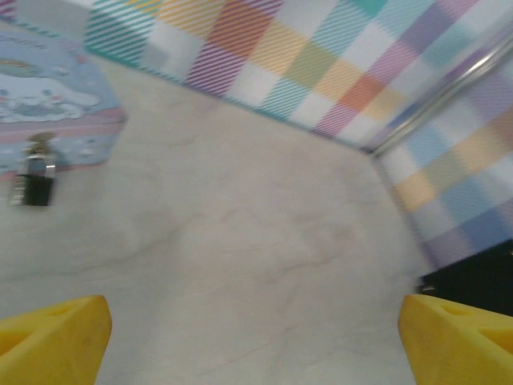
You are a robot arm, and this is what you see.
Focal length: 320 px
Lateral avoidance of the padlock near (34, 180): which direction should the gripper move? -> right
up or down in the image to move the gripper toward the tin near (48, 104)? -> up
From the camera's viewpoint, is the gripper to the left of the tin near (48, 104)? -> No
